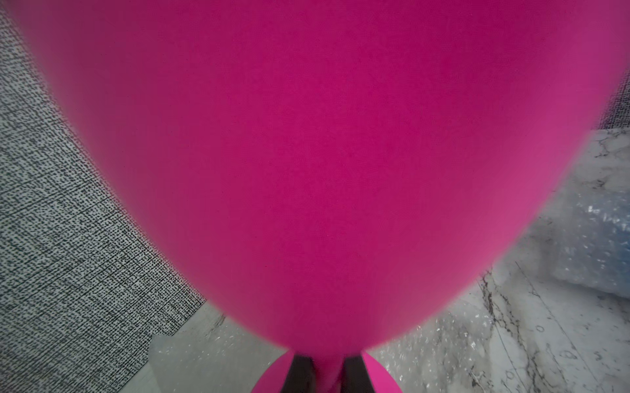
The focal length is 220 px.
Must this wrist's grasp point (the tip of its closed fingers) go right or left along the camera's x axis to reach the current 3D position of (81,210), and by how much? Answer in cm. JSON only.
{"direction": "left", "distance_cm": 32.6}

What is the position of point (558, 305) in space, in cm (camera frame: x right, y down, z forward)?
(22.5, 9.4, 20.9)

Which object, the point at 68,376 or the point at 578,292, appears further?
the point at 68,376

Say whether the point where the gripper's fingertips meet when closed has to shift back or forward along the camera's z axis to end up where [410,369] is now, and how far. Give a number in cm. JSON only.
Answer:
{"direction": "forward", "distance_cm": 11.3}

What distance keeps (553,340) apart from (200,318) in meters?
0.42

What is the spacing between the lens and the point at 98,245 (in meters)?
0.31

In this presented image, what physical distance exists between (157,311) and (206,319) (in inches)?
3.99

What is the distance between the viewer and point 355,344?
0.222ft

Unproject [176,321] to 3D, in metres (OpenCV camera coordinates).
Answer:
(-0.236, 0.183, 0.354)

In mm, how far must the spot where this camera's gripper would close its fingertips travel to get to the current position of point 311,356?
27

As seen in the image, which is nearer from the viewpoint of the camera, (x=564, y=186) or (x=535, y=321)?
(x=535, y=321)

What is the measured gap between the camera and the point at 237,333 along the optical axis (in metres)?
0.30

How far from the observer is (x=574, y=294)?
212mm

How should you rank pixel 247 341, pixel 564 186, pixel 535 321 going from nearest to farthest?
pixel 535 321
pixel 247 341
pixel 564 186

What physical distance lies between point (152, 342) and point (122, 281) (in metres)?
0.10

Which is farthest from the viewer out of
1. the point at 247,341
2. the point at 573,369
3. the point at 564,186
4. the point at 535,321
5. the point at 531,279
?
the point at 564,186

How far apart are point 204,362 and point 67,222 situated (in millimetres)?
249

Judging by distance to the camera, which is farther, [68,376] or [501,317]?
[68,376]

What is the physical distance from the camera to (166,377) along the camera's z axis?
11.19 inches

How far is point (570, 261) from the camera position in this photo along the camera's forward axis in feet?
0.77

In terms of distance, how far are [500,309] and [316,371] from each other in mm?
244

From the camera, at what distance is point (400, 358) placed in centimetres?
21.8

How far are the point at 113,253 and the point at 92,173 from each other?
0.362 ft

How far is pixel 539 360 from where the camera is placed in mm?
185

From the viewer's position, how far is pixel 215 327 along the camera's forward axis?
0.32 m

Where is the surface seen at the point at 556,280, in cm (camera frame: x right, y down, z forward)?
(24.1, 7.7, 22.6)

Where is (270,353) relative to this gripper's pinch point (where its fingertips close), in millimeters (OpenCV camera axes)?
(-63, 122, 169)
